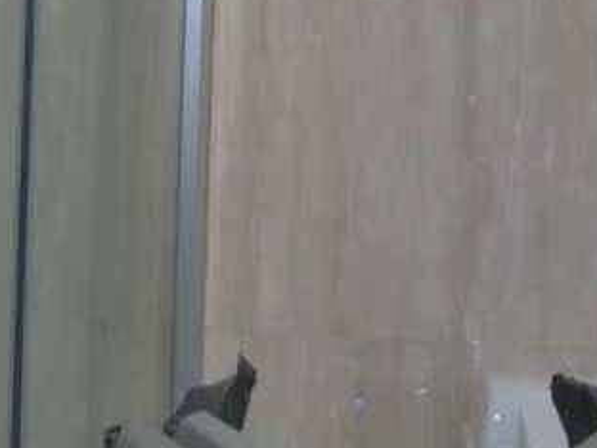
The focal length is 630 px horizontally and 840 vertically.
Operator: What's the range from the camera to pixel (439,372)?
Robot: ~845 mm.
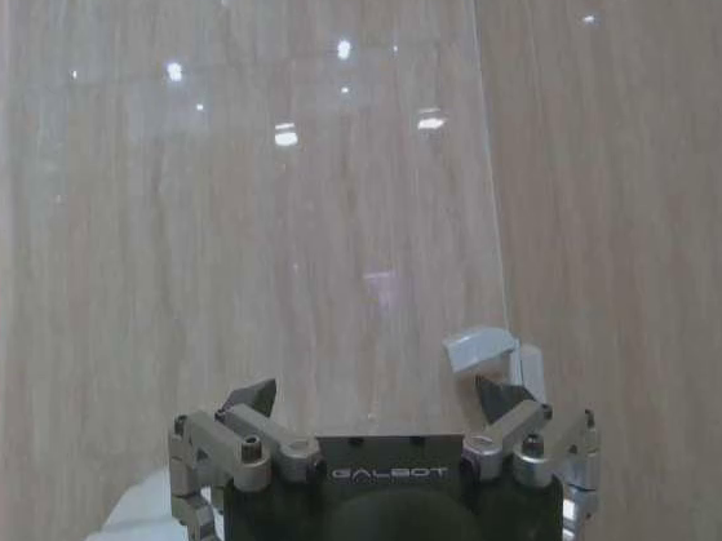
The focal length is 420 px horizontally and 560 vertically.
Operator: What's the range from the camera to pixel (412,147)?
Robot: ~834 mm.
